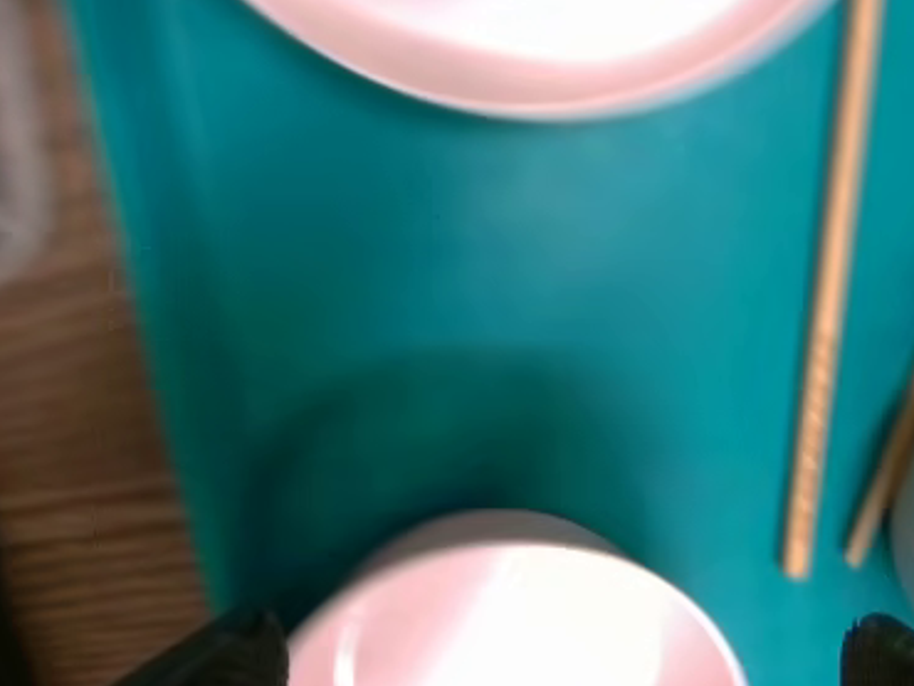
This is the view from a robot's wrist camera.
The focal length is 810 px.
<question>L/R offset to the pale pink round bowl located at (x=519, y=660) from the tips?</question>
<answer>left by 1.3 centimeters</answer>
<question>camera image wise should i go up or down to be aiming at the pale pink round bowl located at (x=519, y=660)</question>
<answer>down</answer>
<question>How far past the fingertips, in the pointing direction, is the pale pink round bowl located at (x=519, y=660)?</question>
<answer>9.8 centimeters</answer>
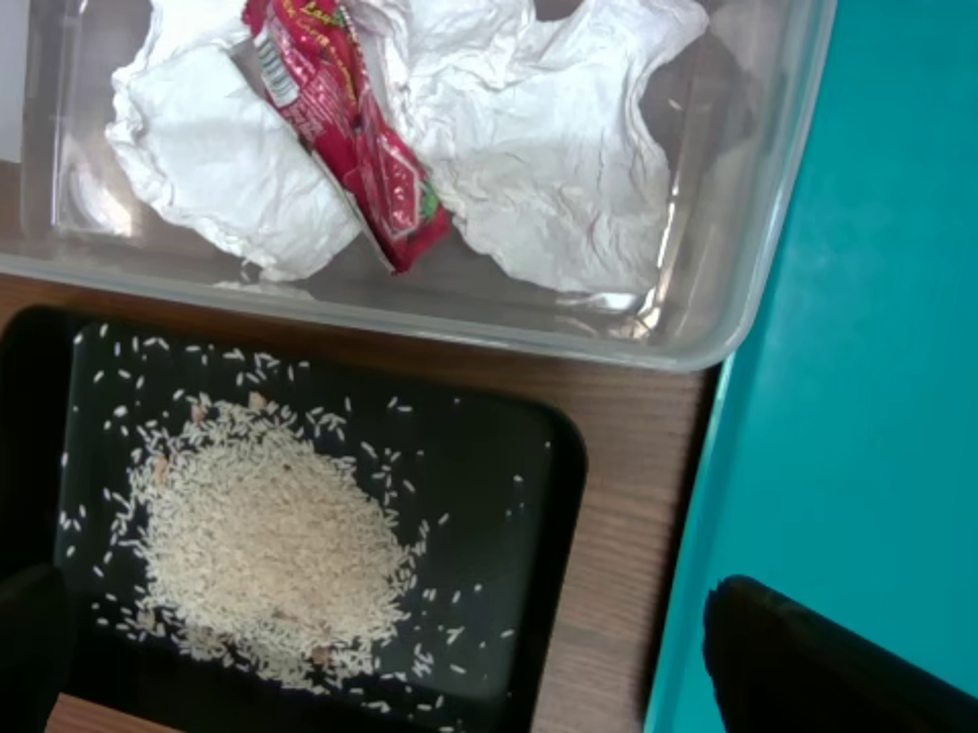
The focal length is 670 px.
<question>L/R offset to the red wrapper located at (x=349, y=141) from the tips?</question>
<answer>left by 1.7 centimeters</answer>
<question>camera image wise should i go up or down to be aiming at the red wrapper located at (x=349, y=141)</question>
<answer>up</answer>
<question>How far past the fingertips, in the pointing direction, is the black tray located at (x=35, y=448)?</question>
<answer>21.2 centimeters</answer>
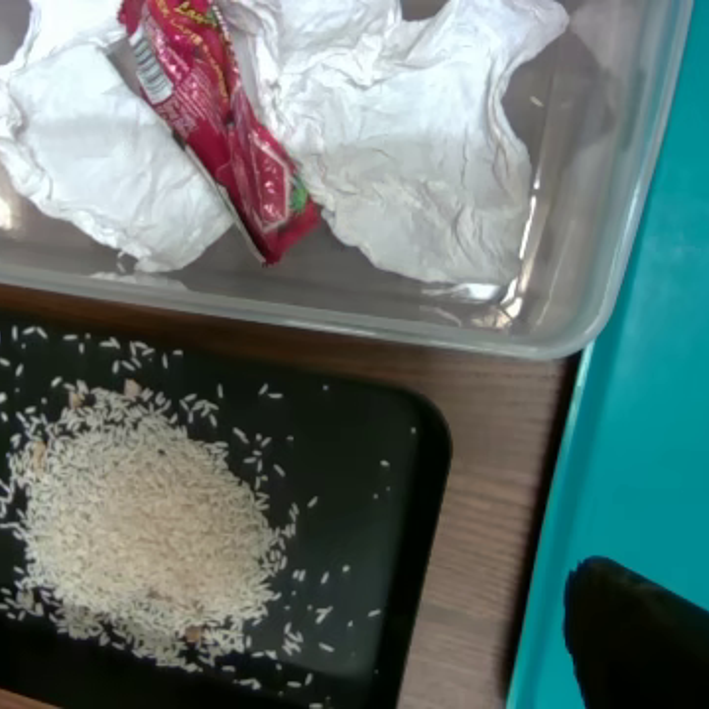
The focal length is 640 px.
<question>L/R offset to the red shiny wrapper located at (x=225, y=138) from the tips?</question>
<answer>left by 1.6 centimeters</answer>
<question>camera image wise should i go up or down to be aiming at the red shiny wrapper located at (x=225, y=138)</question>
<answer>up</answer>
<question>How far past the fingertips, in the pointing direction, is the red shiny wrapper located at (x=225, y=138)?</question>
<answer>20.8 centimeters</answer>
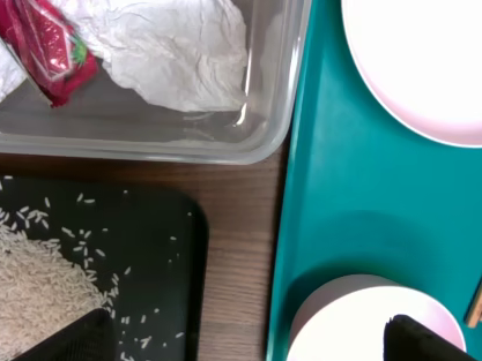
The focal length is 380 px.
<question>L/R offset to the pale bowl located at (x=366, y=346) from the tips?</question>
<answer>right by 8.9 centimeters</answer>
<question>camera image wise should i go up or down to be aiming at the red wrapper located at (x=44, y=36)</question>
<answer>up</answer>
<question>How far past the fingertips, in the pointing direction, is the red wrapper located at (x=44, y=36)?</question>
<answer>14.4 centimeters</answer>
